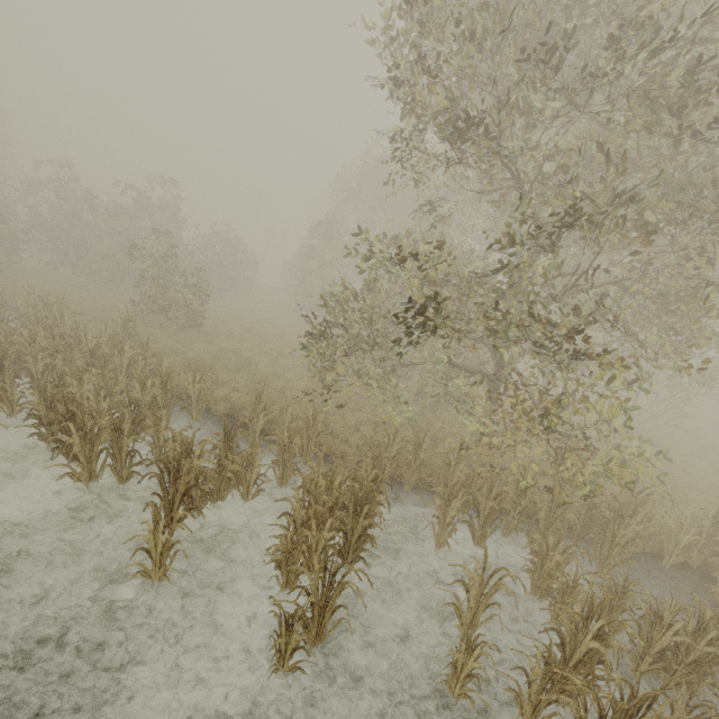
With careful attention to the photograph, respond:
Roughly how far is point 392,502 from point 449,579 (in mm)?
2086

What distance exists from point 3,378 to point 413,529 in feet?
34.8

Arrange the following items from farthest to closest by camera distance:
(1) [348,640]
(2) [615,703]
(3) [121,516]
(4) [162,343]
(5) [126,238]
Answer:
(5) [126,238]
(4) [162,343]
(3) [121,516]
(1) [348,640]
(2) [615,703]

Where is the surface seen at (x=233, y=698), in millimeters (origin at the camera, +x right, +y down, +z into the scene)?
(-1533, 4107, 4359)

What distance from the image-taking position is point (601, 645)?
14.8ft

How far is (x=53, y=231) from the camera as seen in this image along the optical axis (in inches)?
899

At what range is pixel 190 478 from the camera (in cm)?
623

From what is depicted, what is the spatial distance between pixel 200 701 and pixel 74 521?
4.04m

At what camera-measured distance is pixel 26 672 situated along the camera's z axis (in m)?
4.25

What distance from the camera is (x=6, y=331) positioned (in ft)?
32.3

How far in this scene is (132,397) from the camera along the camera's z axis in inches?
331

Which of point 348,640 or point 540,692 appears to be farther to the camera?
point 348,640

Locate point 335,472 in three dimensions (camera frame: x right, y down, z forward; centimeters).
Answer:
(-45, 209, 666)

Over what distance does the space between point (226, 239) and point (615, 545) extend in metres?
26.3

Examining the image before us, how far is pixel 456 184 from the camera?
549 inches

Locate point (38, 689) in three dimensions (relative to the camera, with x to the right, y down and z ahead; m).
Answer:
(-3.67, 3.78, 4.12)

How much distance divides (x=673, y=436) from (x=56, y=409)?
2231cm

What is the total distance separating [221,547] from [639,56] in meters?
9.21

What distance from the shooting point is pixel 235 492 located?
25.3 feet

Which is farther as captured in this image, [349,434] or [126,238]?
[126,238]

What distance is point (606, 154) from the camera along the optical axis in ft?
15.4

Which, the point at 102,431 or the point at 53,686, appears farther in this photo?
the point at 102,431

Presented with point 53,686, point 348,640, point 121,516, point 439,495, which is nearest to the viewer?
point 53,686
